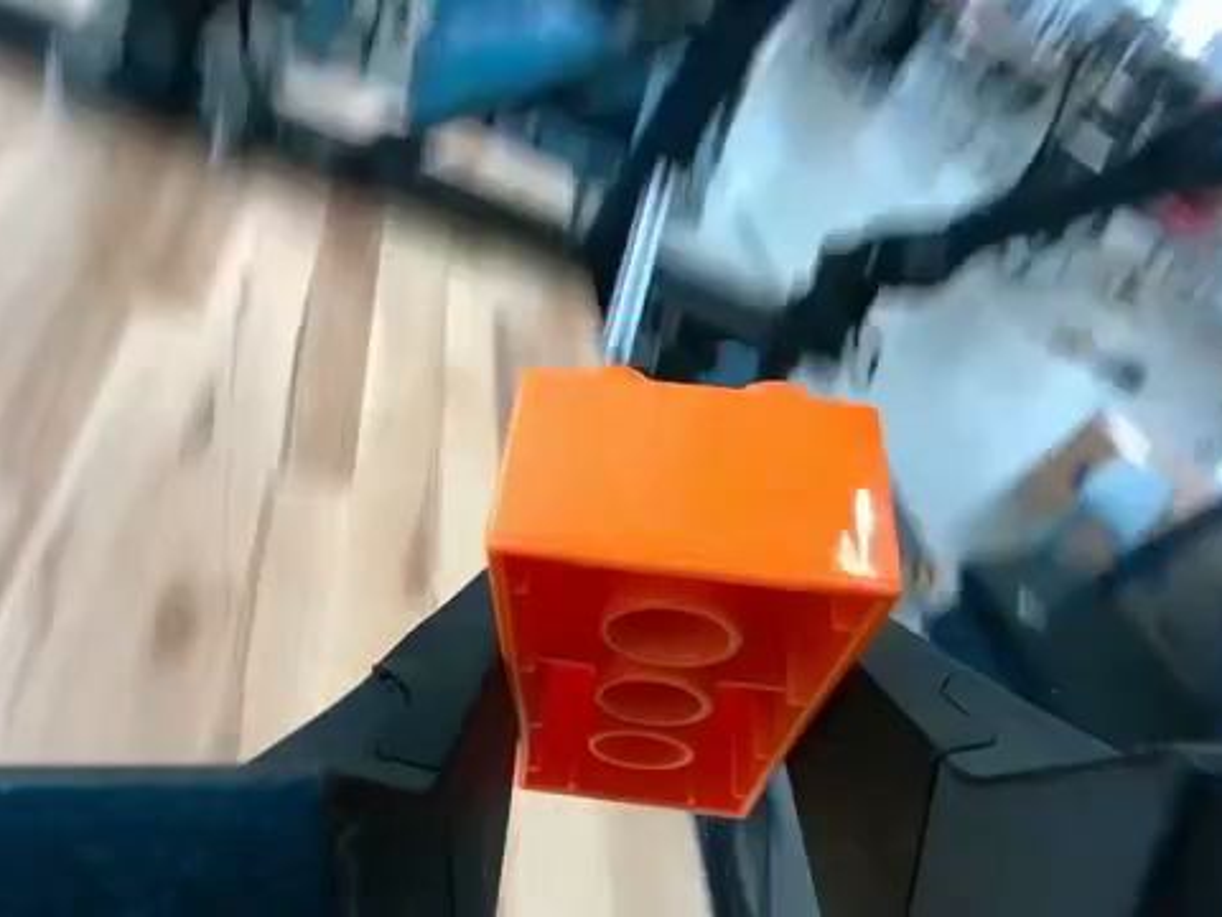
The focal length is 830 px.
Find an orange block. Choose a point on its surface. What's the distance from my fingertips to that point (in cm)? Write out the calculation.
Where the fingertips would meet: pixel (644, 610), depth: about 11.0 cm
Orange block: pixel (686, 612), depth: about 7.6 cm
Forward = object depth - fingertip depth = 7.6 - 11.0 = -3.4 cm
Right of the fingertips: about 0.1 cm
Down from the fingertips: about -0.5 cm
Straight-line distance = sqrt(forward^2 + right^2 + down^2) = sqrt((-3.4)^2 + 0.1^2 + (-0.5)^2) = 3.4 cm
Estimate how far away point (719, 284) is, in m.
0.804
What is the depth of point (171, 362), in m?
0.449
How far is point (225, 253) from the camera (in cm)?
53.3
